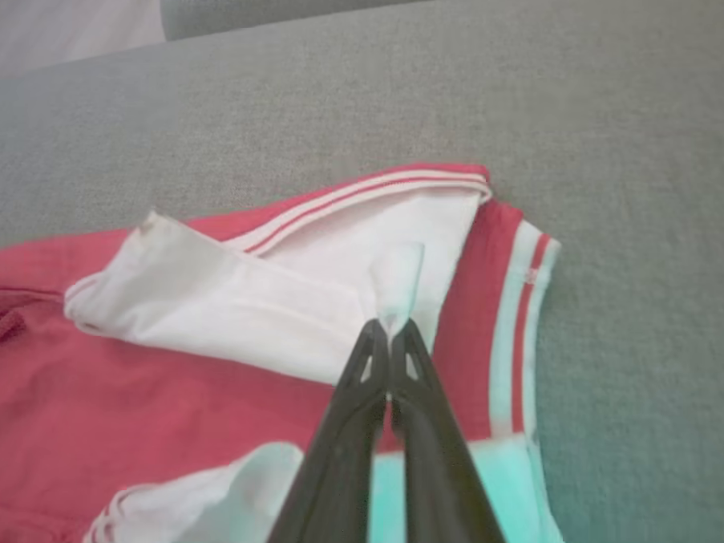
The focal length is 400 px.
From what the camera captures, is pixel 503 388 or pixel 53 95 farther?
pixel 53 95

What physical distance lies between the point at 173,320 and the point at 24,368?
8.1cm

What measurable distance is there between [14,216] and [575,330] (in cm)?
29.9

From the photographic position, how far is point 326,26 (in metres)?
0.261

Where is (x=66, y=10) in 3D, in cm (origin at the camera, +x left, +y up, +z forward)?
(95.1, 83.9, 132.5)

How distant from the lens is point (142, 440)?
0.140 metres

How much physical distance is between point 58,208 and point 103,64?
14.4 centimetres

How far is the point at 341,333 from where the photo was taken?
0.128 m

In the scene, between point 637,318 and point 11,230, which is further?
point 11,230

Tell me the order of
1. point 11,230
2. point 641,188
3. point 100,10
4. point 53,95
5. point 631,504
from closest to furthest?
point 631,504, point 641,188, point 11,230, point 53,95, point 100,10

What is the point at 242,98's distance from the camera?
0.789 feet

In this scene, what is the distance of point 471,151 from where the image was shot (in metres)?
0.182

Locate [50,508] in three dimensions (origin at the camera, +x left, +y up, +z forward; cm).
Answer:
(11.3, -8.6, 13.9)

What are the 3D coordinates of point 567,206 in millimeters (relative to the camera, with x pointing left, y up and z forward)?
(-84, 27, 158)

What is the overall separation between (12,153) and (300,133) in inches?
8.28

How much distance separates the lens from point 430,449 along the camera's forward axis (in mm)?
66

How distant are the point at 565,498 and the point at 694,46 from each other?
0.740ft

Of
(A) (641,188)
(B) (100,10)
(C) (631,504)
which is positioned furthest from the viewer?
(B) (100,10)

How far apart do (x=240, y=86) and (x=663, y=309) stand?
0.247 m

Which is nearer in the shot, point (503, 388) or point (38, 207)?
point (503, 388)

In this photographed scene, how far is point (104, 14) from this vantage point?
1236 mm

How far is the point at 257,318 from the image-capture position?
0.442ft

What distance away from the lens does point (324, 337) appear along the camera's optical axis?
127 mm
